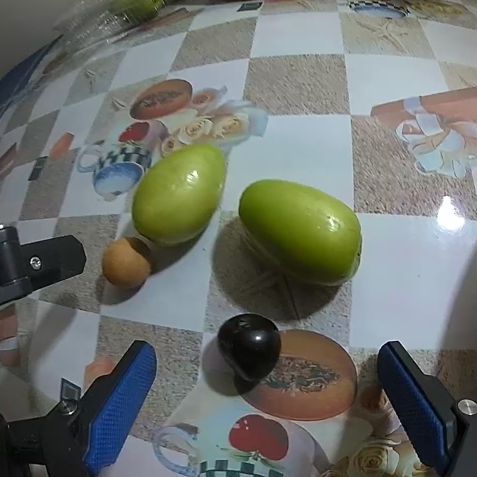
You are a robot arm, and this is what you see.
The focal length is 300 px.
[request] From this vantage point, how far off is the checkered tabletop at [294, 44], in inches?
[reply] 7.0
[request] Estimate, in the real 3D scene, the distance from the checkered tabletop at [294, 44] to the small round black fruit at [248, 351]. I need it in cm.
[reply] 20.4
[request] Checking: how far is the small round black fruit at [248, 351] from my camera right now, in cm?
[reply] 11.0
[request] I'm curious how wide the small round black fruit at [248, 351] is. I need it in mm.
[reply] 24
